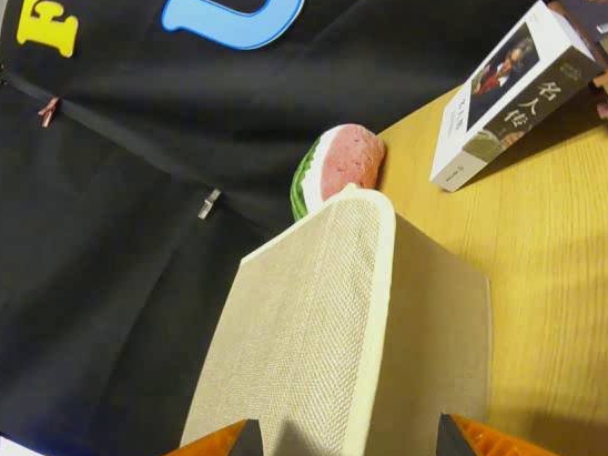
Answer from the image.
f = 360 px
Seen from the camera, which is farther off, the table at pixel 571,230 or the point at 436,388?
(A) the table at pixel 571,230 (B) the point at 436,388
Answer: A
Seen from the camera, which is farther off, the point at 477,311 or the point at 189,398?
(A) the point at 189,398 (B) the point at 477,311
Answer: A
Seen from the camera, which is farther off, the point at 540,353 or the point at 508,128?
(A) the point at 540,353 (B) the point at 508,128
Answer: B
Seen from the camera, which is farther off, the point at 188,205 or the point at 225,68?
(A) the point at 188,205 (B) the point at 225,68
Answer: A
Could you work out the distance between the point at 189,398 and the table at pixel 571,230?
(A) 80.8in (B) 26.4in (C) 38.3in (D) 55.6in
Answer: C
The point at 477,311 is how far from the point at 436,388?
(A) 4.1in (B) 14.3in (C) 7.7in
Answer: A
